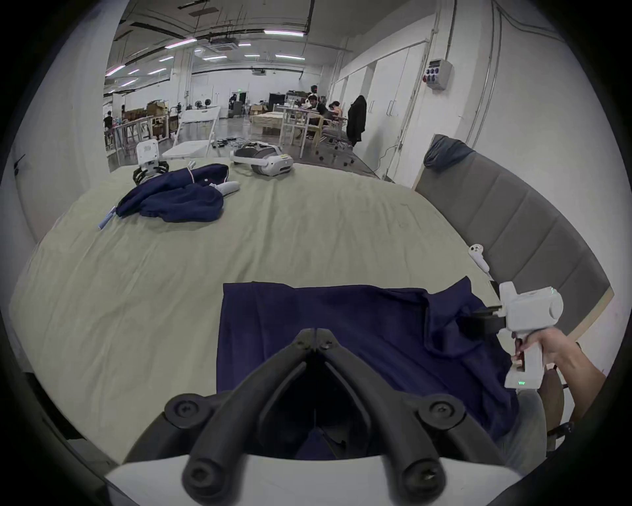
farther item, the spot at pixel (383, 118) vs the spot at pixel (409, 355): spot at pixel (383, 118)
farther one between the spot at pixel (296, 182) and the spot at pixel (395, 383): spot at pixel (296, 182)
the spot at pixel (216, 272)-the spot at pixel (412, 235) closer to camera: spot at pixel (216, 272)
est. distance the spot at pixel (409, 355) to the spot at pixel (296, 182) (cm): 67
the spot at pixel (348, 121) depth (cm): 234
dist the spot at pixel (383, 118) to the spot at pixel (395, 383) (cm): 351
